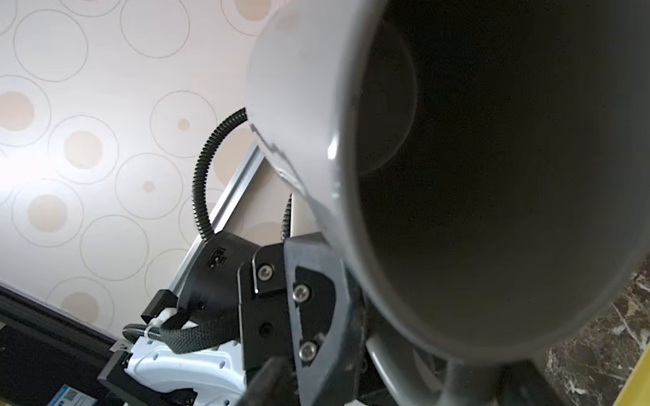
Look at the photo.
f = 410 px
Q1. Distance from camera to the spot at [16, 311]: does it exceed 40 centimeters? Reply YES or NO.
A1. YES

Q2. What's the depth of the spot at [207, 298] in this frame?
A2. Maybe 26.9 centimeters.

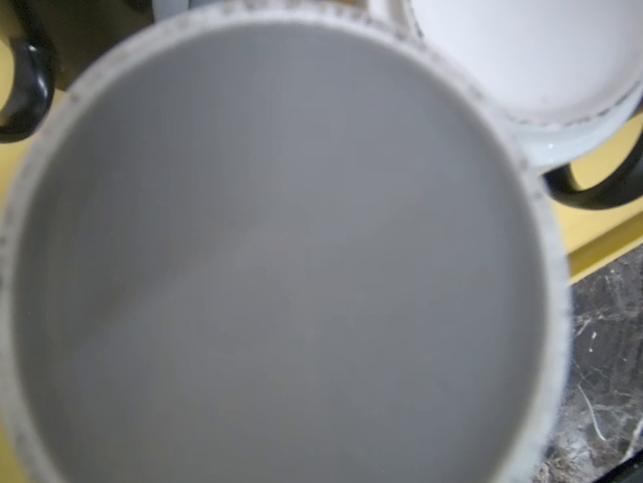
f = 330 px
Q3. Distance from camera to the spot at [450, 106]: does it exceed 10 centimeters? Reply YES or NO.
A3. NO

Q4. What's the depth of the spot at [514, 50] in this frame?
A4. Maybe 9.8 centimeters.

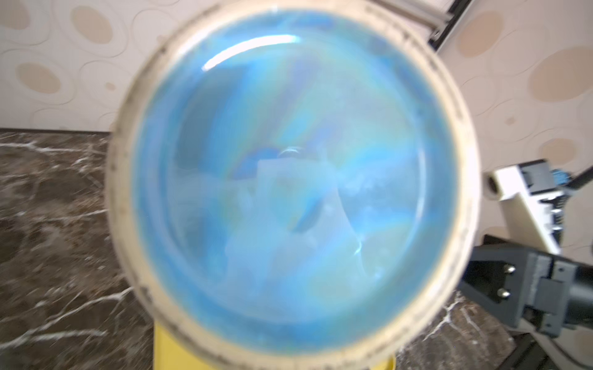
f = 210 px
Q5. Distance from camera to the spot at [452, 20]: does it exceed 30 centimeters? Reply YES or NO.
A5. YES

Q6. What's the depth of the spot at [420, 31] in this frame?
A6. Maybe 63.6 centimeters.

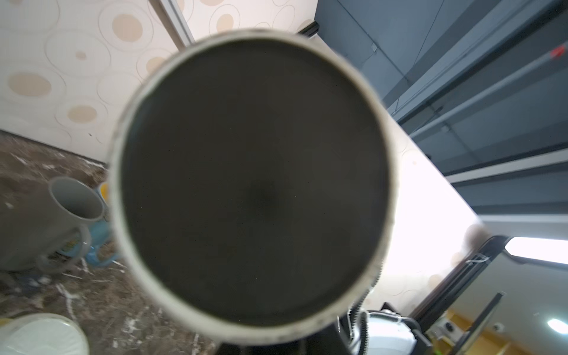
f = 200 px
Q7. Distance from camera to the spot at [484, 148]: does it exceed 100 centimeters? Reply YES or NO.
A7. YES

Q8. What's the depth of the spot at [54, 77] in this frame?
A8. Maybe 42.2 centimeters.

